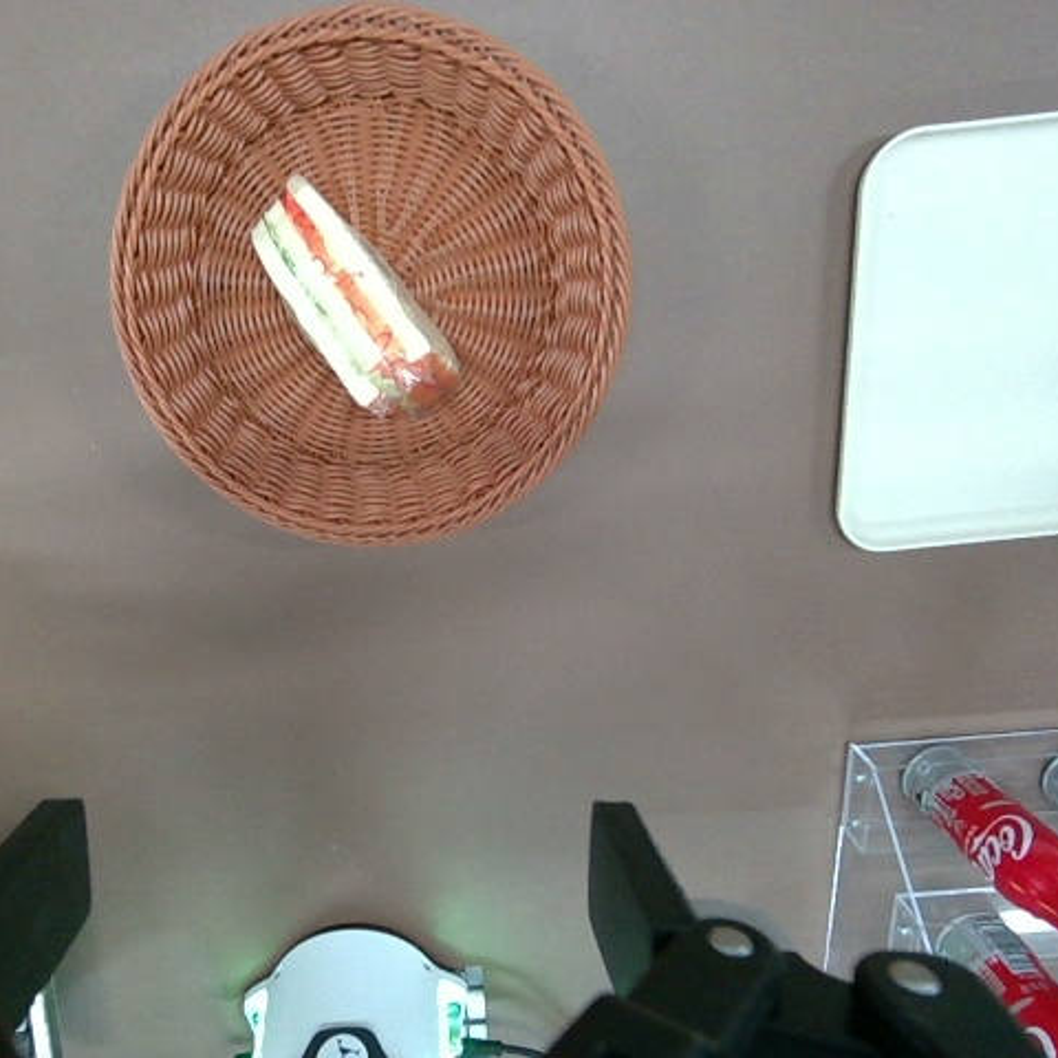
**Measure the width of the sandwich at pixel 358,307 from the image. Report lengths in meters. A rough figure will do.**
~0.06 m.

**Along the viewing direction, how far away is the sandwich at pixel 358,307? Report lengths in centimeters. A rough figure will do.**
~44 cm.

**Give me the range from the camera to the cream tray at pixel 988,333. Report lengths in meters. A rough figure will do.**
~0.54 m.

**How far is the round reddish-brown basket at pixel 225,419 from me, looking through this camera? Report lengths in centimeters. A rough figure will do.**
~54 cm.

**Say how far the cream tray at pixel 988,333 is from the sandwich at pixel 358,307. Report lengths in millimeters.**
~410 mm.

